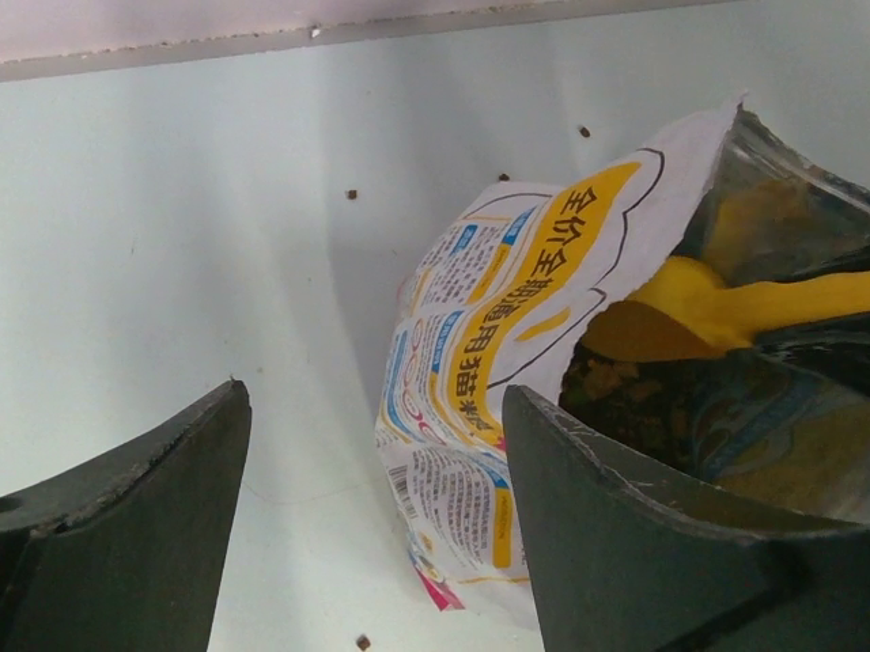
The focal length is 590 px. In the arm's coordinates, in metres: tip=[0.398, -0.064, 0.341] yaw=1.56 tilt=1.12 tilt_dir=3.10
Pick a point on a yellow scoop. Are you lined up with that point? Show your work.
Yellow scoop: pixel (685, 318)
Where the gripper would land if it went straight down: (355, 445)
Error right in the image ≈ 0.148 m
Error up in the image ≈ 0.048 m
Image right, in the arm's axes = (cos(yaw), sin(yaw)) = (cos(1.56), sin(1.56)) = (0.011, 1.000)
Image up, in the arm's axes = (-sin(yaw), cos(yaw)) = (-1.000, 0.011)
Move = error right × image right + error up × image up = 0.148 × (0.011, 1.000) + 0.048 × (-1.000, 0.011) = (-0.046, 0.149) m
Target = tip + move = (0.398, -0.064) + (-0.046, 0.149) = (0.352, 0.085) m
Length of the move = √((-0.046)² + 0.149²) = 0.156 m
Lined up (within 0.02 m)? 0.156 ≥ 0.02, so no
